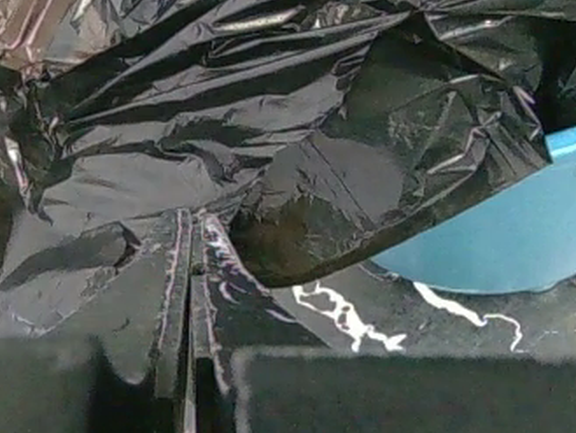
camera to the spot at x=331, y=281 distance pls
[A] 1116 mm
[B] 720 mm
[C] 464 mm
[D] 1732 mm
C
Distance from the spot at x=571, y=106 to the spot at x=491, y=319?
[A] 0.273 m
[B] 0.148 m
A
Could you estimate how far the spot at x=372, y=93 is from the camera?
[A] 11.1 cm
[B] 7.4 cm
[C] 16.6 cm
C
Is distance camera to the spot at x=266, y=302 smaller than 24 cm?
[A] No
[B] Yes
B
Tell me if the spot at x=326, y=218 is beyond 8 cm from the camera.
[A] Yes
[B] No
A
